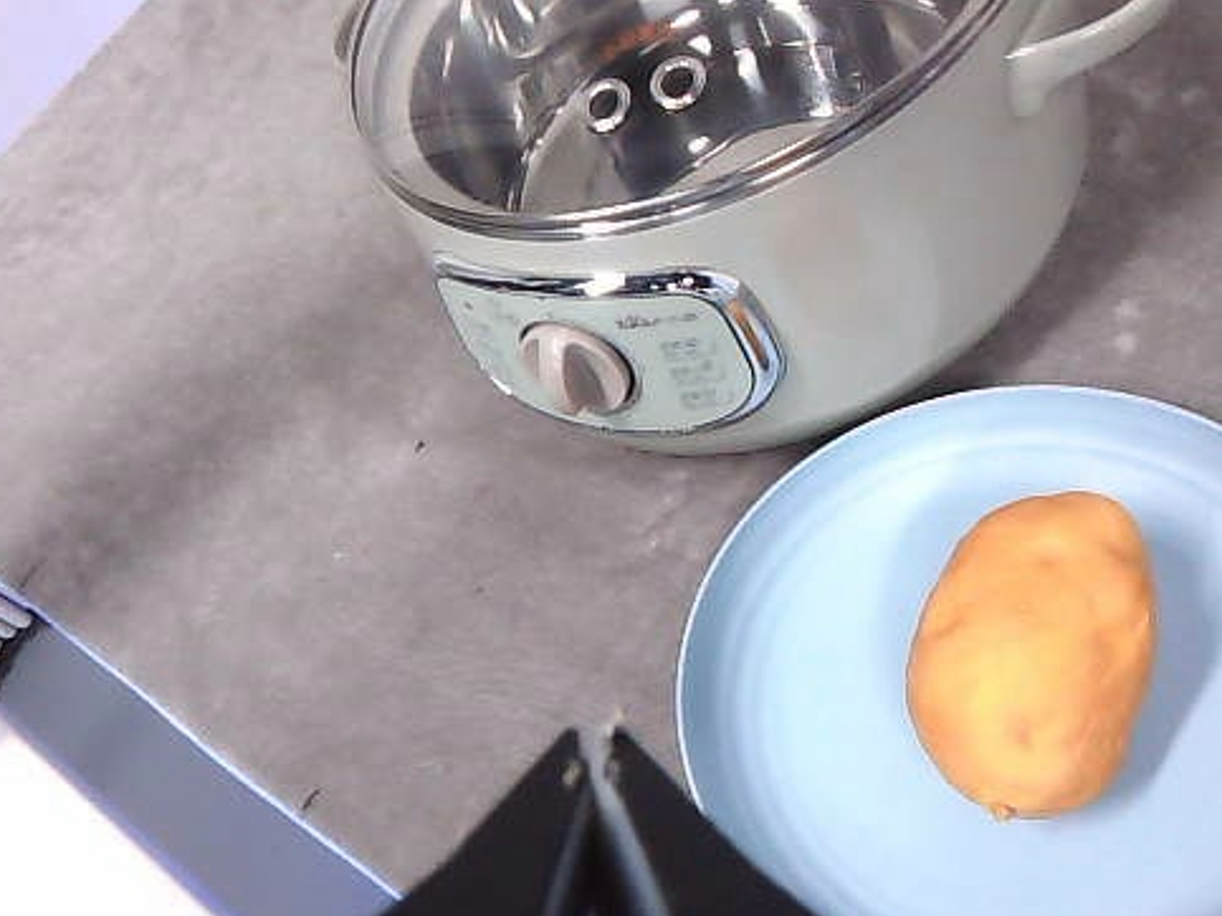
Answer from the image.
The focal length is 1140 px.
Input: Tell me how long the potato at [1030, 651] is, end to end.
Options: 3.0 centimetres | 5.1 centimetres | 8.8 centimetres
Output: 8.8 centimetres
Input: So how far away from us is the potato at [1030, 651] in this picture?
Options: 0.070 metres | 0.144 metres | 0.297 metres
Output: 0.297 metres
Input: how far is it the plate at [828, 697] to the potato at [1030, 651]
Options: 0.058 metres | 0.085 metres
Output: 0.085 metres
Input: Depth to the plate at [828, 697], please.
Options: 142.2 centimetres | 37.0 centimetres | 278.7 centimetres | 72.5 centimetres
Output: 37.0 centimetres
